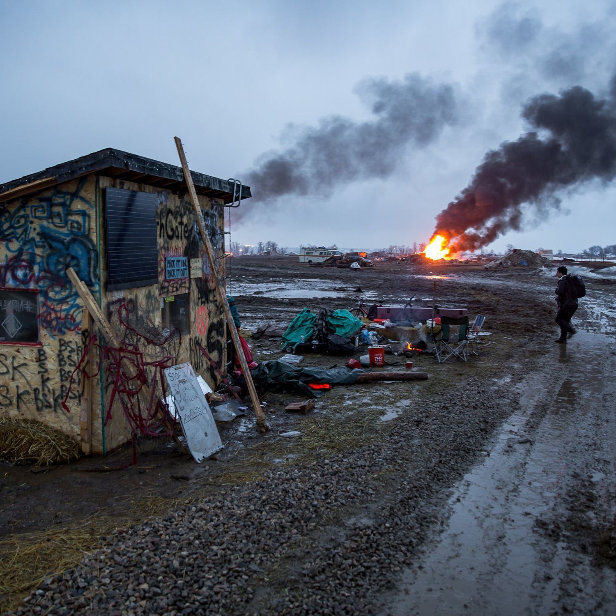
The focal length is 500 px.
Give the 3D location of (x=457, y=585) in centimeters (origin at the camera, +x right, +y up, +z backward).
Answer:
(118, -220, -397)

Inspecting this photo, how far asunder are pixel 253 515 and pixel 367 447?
228 centimetres

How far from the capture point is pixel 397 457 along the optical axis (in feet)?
20.6

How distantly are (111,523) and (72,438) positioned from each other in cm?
207

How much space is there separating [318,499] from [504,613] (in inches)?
78.4

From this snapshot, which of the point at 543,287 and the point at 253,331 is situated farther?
the point at 543,287

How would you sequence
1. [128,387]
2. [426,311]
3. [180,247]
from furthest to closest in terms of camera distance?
[426,311], [180,247], [128,387]

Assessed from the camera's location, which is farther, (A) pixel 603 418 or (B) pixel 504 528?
(A) pixel 603 418

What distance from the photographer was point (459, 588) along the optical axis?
12.9 feet

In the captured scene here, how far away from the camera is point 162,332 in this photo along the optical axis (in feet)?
25.0

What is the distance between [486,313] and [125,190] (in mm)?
17618

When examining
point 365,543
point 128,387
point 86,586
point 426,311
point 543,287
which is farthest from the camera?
point 543,287

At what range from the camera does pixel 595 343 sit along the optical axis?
46.1 ft

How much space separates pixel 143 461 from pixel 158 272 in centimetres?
274

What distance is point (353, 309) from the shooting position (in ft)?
59.8

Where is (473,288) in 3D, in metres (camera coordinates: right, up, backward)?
(10.61, 1.25, -32.16)

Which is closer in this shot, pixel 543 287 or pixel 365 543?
pixel 365 543

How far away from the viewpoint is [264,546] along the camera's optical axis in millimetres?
4293

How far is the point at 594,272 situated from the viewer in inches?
1905

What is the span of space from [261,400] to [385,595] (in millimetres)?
5265

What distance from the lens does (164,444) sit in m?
7.03

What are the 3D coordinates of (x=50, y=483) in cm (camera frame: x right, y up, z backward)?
(-295, -202, -573)

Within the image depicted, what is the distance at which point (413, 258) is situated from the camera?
62406 millimetres
